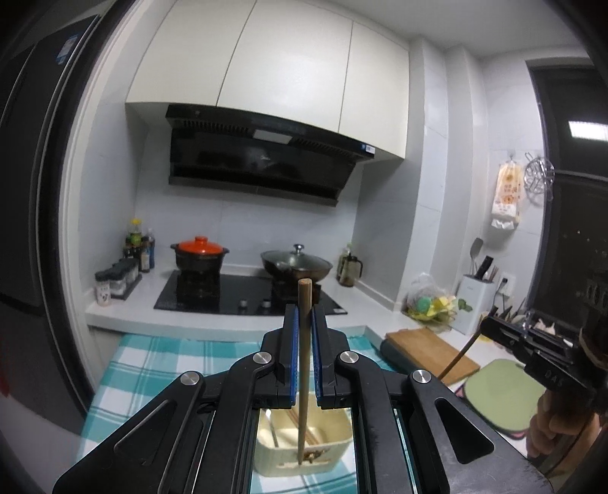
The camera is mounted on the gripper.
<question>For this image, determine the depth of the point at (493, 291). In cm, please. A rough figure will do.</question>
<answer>approx. 79 centimetres</answer>
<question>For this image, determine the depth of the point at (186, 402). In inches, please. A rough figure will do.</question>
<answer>approx. 2 inches</answer>
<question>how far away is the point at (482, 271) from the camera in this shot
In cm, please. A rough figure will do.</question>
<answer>approx. 80 centimetres</answer>
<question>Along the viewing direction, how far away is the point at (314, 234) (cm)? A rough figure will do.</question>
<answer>approx. 135 centimetres</answer>
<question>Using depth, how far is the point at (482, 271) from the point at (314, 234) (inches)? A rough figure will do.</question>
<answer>approx. 36 inches</answer>
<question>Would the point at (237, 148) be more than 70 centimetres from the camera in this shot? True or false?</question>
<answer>true</answer>
